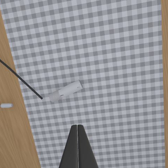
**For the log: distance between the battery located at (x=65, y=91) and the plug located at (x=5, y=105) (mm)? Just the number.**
130

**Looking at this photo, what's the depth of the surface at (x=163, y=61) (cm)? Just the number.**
26.0

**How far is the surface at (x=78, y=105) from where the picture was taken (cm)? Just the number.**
28.0

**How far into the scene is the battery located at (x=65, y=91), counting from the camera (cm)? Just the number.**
25.4

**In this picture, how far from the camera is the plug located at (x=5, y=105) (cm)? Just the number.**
27.2

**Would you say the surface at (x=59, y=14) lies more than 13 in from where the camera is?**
no

